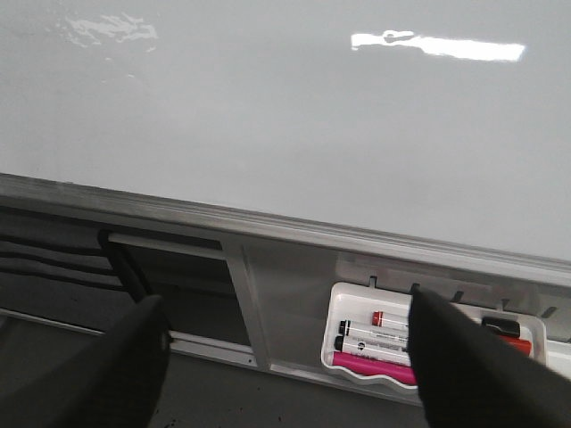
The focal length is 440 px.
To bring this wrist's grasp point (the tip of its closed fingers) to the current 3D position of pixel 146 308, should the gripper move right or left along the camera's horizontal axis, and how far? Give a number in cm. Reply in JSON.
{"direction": "left", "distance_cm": 3.4}

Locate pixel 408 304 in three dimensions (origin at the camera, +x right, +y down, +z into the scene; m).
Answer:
(0.117, 0.098, 0.432)

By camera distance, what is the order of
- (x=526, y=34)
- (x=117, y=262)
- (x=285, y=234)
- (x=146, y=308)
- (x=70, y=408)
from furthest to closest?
(x=117, y=262) > (x=285, y=234) > (x=526, y=34) > (x=146, y=308) > (x=70, y=408)

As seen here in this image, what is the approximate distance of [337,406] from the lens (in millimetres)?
1021

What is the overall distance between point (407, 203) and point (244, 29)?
15.9 centimetres

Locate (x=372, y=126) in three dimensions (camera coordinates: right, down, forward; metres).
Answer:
(0.055, -0.052, 0.289)

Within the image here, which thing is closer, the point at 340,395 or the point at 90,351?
the point at 90,351

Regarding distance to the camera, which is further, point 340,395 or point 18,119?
point 340,395

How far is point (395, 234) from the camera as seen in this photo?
310mm

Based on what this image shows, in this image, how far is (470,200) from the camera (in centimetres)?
29.1

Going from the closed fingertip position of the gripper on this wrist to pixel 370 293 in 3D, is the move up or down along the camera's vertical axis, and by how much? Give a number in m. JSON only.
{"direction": "down", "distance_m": 0.057}

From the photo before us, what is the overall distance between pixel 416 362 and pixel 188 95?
0.830ft

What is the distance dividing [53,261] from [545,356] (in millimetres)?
530

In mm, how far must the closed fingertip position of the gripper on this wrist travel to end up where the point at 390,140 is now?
199

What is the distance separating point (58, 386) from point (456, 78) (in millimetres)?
264

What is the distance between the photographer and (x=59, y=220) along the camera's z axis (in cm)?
46.5

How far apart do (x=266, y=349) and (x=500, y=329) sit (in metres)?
0.320

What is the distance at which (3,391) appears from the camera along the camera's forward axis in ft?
3.568

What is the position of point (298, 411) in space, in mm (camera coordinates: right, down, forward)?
(21, 478, 1016)

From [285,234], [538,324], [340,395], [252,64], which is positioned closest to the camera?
[252,64]

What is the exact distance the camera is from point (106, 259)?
491 millimetres

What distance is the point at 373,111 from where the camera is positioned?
0.938ft

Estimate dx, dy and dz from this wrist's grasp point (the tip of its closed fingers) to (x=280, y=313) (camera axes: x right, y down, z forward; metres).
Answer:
(-0.011, 0.098, 0.402)

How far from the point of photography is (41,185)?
360mm

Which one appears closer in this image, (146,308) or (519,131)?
(146,308)

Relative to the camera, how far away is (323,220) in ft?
1.043
